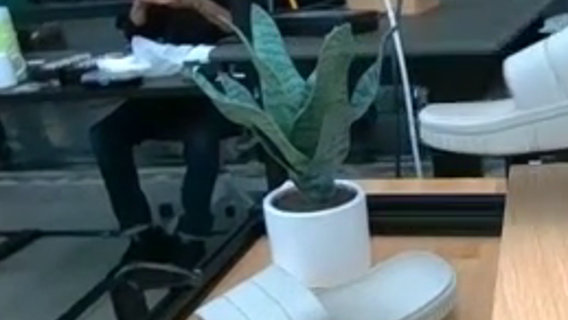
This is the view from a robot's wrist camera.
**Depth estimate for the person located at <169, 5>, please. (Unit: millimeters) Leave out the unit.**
2721

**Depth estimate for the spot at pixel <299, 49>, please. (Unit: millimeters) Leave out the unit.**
1155

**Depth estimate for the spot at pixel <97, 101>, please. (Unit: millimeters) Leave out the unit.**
2266

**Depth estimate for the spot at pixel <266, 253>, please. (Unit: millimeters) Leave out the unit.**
745

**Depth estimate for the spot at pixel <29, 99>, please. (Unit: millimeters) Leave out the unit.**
2349

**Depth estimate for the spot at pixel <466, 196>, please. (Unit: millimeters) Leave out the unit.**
778

